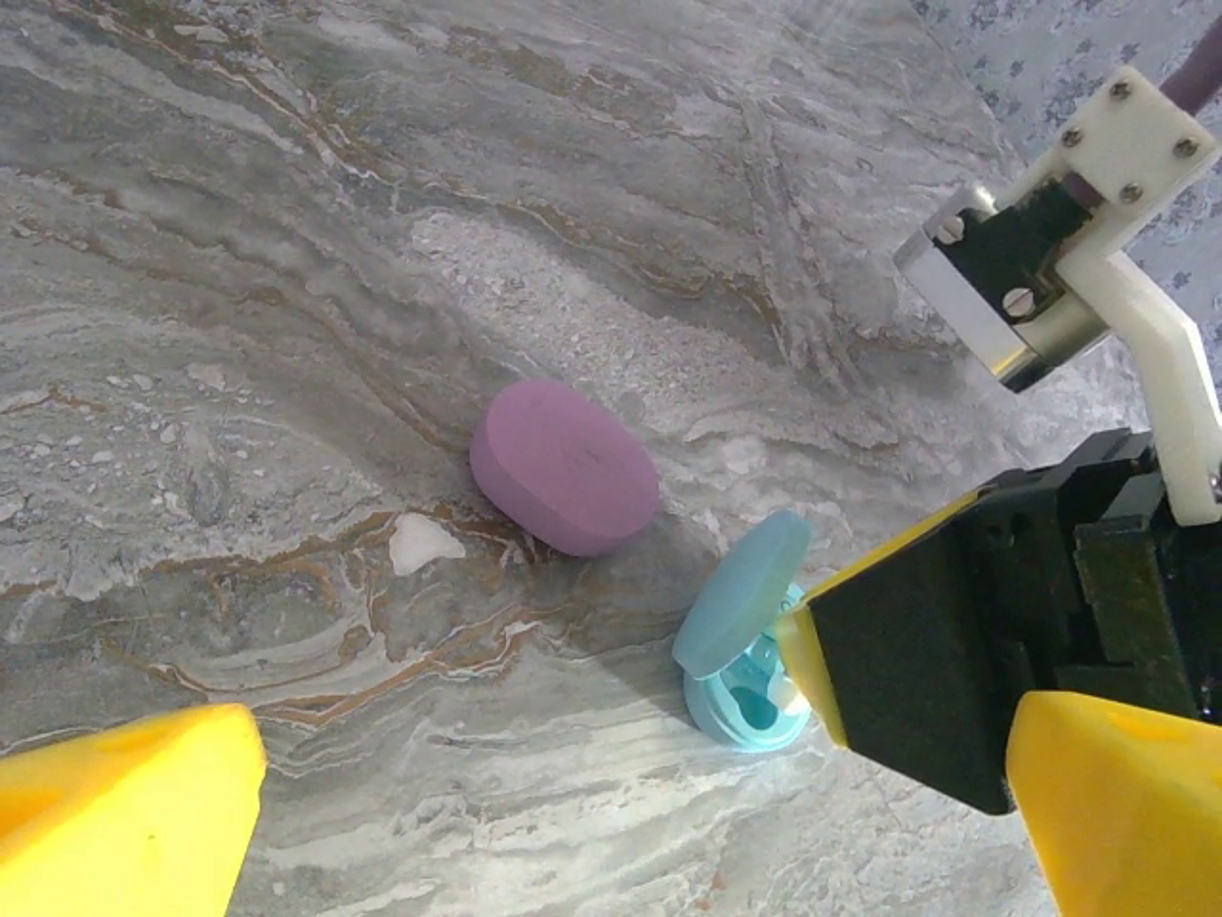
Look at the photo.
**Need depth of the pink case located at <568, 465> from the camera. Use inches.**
Depth: 9 inches.

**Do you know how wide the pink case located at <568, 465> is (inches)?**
Close to 2 inches.

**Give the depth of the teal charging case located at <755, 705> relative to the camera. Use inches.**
About 9 inches.

